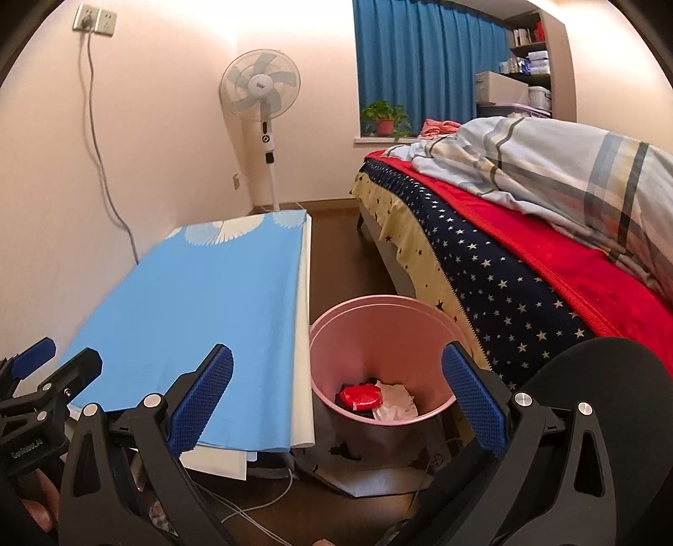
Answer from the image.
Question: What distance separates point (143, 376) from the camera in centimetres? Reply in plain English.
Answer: 26.4 cm, roughly.

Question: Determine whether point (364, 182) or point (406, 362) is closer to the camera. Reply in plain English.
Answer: It's point (406, 362).

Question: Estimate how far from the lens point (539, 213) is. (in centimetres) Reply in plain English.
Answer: I'd say 28.4 cm.

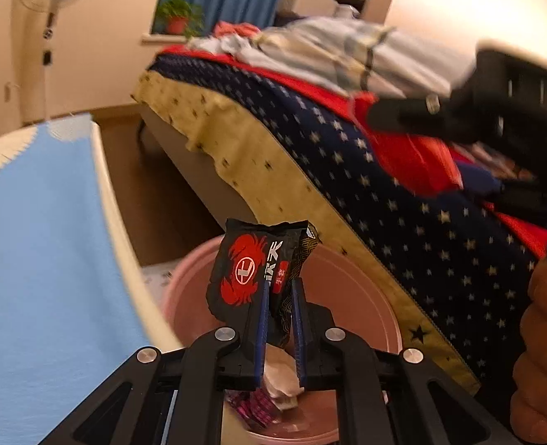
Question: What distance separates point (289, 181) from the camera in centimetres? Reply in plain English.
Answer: 35.5 cm, roughly.

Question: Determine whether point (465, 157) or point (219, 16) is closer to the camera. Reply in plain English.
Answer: It's point (465, 157).

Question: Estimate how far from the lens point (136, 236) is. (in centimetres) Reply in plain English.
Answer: I'd say 65.8 cm.

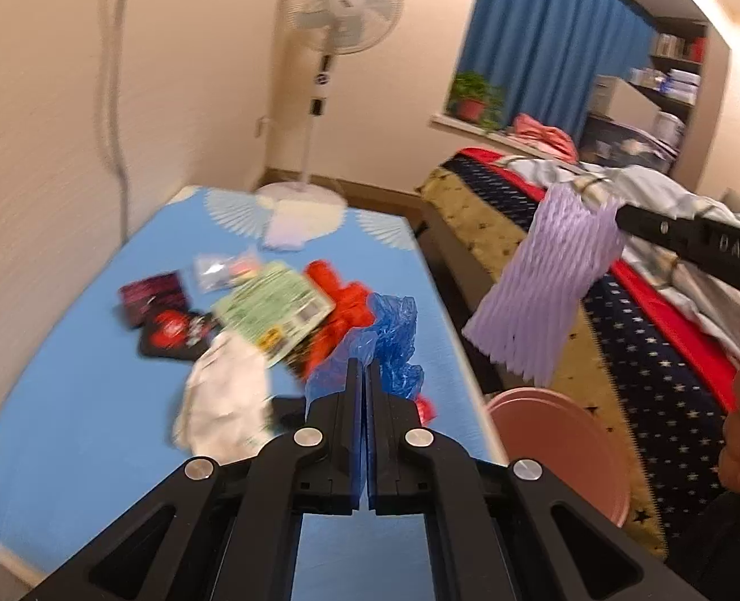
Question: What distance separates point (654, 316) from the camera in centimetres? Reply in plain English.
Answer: 37.0 cm, roughly.

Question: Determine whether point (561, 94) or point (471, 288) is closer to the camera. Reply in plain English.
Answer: It's point (471, 288).

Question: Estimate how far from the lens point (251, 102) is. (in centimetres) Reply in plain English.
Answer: I'd say 96.9 cm.

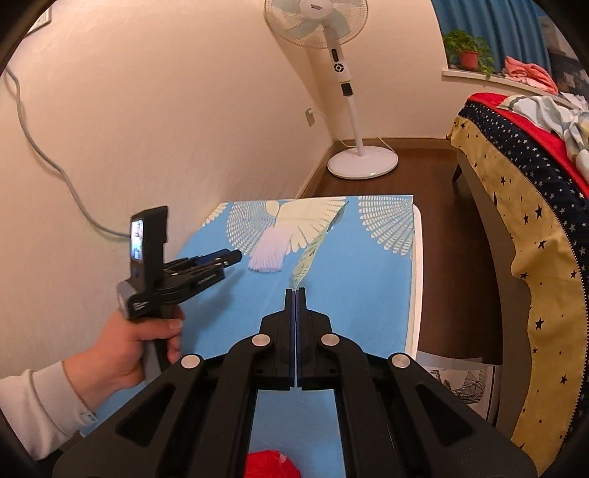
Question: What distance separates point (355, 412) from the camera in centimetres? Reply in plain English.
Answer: 4.7 cm, roughly.

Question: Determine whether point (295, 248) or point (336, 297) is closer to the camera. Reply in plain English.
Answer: It's point (336, 297).

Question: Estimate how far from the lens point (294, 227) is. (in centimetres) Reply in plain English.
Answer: I'd say 40.7 cm.

